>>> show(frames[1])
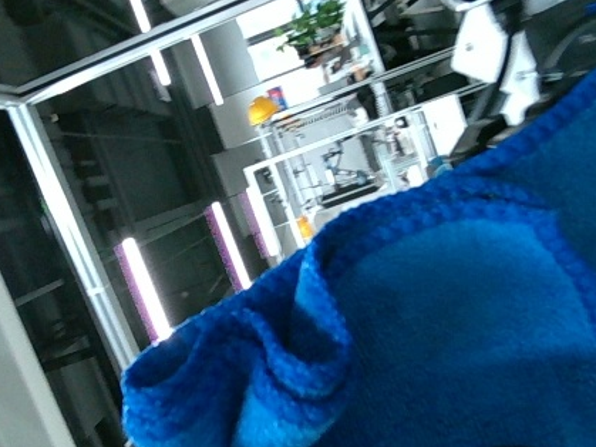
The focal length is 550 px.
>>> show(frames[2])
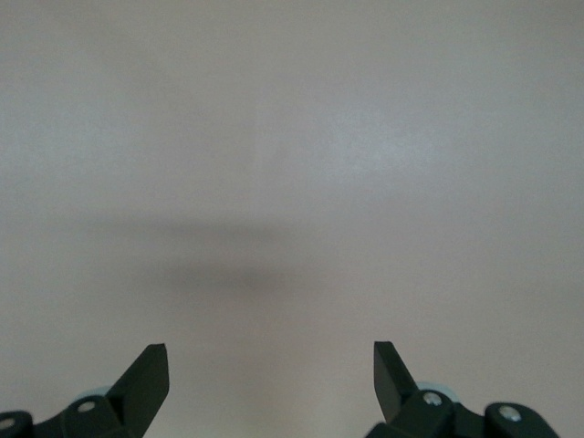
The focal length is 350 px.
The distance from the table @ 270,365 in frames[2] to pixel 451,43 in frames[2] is 23.9 inches.
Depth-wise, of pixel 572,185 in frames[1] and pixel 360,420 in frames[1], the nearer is pixel 360,420 in frames[1].
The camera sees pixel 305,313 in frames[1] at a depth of 4.6 inches.
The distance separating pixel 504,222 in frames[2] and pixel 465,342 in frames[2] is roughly 8.4 inches.
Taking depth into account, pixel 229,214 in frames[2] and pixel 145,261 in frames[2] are 6.8 inches apart.
